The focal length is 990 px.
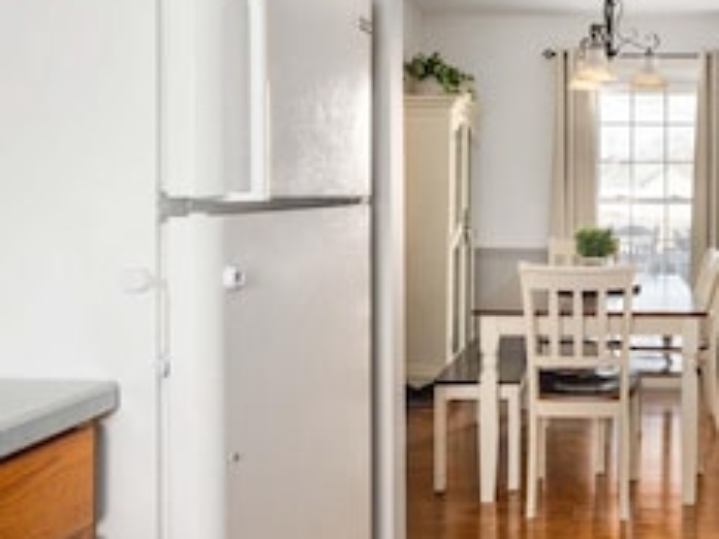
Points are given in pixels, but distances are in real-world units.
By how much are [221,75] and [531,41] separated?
539cm

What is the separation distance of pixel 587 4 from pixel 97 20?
16.8 feet

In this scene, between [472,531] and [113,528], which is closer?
[113,528]

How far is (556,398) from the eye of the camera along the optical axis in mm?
4018

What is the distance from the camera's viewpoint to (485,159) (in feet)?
22.1

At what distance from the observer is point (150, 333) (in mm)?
1569

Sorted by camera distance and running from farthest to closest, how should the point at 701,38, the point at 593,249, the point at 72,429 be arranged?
the point at 701,38, the point at 593,249, the point at 72,429

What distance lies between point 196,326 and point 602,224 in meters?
5.40

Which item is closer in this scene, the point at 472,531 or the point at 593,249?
the point at 472,531

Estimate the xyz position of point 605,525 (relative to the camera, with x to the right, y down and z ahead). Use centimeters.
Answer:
(89, 92, 357)

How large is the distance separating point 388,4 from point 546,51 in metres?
4.31

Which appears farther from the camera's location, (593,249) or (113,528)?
(593,249)

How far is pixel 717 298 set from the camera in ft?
14.9

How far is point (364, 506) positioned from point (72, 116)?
4.07 feet

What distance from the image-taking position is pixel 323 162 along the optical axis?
2007 millimetres

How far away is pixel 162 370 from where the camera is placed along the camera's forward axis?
1.58 metres

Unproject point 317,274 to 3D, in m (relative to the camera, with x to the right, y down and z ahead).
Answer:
(-0.07, 0.00, 2.01)

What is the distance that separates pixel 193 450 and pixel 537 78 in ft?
17.9

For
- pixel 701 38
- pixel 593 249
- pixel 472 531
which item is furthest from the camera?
pixel 701 38

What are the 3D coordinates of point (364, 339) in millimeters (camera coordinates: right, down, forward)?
(24, 157, 2386)

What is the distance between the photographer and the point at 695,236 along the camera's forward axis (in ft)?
20.9

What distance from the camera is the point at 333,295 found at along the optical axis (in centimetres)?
211

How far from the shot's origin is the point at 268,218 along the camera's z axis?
174 cm
